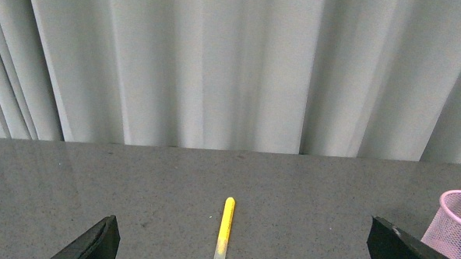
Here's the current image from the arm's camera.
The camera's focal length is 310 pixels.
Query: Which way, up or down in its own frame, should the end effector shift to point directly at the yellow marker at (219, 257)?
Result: Down.
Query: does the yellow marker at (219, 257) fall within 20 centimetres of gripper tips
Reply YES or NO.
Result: NO.
